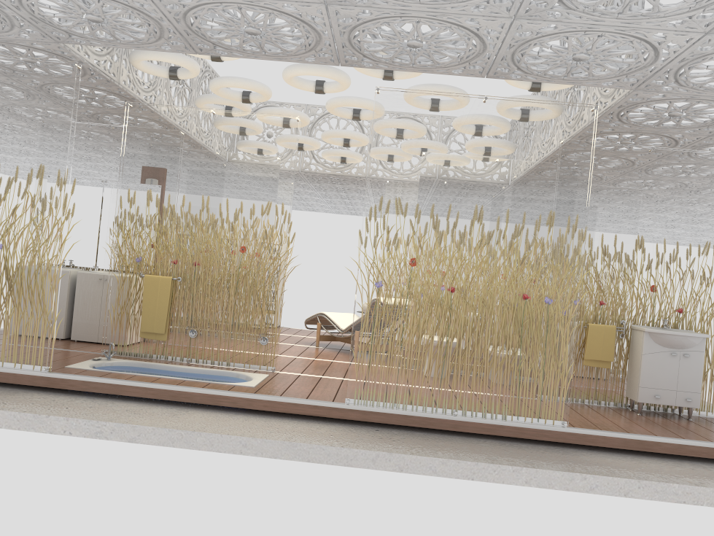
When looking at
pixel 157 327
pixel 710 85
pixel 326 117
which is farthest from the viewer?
pixel 326 117

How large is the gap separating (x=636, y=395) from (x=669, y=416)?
1.36 feet

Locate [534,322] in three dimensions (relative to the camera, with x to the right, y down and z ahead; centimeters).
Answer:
(143, 44, 519)

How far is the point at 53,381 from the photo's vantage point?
5401 millimetres

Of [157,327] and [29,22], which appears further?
[157,327]

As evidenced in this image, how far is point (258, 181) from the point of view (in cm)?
659

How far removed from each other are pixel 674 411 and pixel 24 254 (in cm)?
616

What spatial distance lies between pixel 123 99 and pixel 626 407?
633 centimetres

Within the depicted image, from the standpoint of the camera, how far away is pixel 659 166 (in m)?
6.38

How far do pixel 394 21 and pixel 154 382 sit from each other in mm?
3441

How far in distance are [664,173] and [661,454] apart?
9.01 ft

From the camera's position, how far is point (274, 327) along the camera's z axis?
655cm

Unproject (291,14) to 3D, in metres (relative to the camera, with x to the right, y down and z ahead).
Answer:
(-0.45, -1.73, 4.43)

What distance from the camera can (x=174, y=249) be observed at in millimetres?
6619

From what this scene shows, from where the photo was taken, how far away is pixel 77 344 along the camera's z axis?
7.16 m

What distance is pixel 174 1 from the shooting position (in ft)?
14.5

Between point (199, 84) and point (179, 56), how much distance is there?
3020mm

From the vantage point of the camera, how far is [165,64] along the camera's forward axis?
8.03m

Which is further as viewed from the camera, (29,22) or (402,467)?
(29,22)

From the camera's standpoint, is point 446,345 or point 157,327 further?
point 157,327

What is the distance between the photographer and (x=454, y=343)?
522 cm

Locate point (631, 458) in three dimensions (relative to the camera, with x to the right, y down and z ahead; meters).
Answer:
(2.16, 1.50, 5.06)

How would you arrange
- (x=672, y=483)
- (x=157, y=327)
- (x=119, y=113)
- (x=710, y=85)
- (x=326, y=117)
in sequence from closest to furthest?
(x=672, y=483)
(x=710, y=85)
(x=157, y=327)
(x=119, y=113)
(x=326, y=117)
